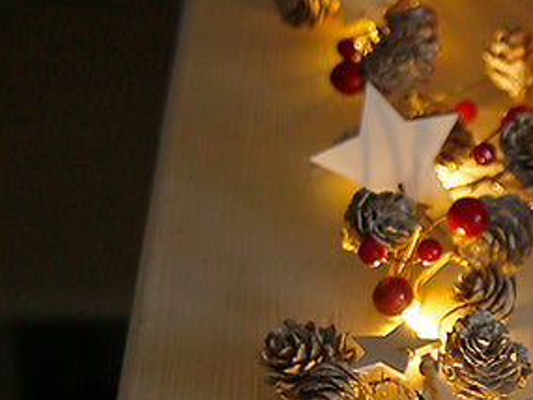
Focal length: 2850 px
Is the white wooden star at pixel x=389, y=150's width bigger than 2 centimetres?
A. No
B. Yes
B
